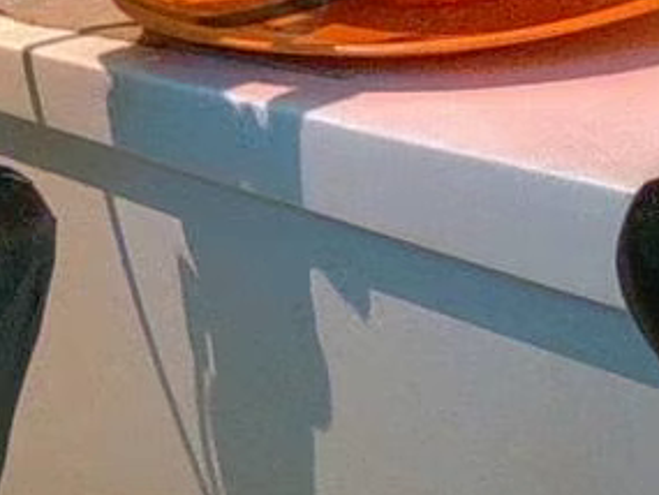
In the actual world, the spot at 176,179 is how far from the spot at 445,385? Round it. Say it as you would aloud.

five inches

In the actual world, the spot at 183,15 is how far from the spot at 156,301? Round it. Say it as you would aloud.

six inches

In the actual world, the spot at 42,167 is how far from the spot at 576,324? Round it. Say it as you would aloud.

ten inches

Estimate how far from the lens the spot at 156,301 is. Round it. Say it as you would aloud.

sixteen inches

What depth would a depth sensor at the camera report for the spot at 329,105? Round it. Say it as you would aloud.

eleven inches

Which lies at a shorter distance from the camera: the spot at 445,385 or the spot at 576,324?

the spot at 576,324

Range to the spot at 176,179? Round it. Say it as you would aloud.

fourteen inches

